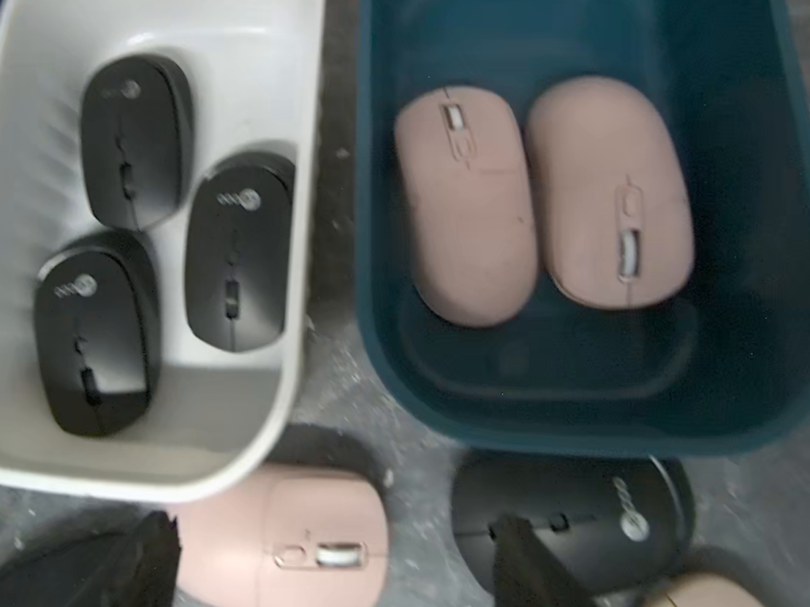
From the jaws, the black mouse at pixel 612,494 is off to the right as seen in the photo.
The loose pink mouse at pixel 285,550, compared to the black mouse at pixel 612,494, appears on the left side in the image.
